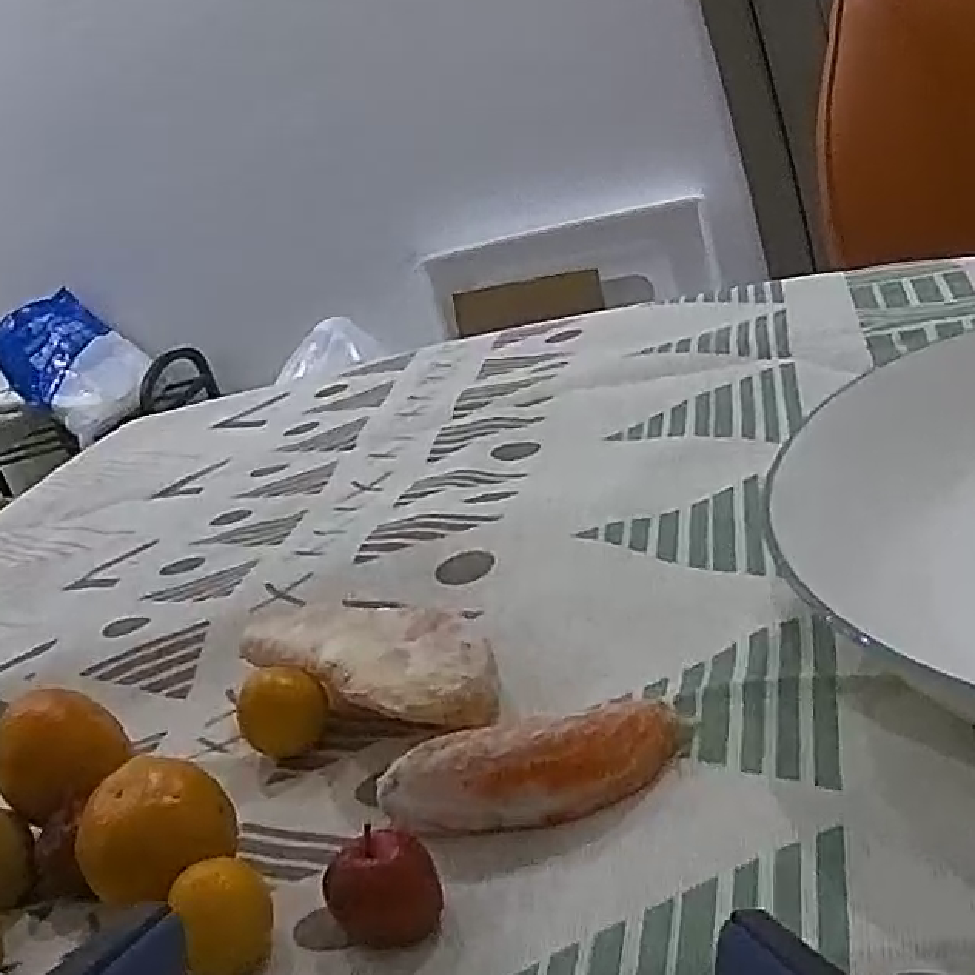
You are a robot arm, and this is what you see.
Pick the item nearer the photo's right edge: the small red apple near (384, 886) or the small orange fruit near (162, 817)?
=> the small red apple
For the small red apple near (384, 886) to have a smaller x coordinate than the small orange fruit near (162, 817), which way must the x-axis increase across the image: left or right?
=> left
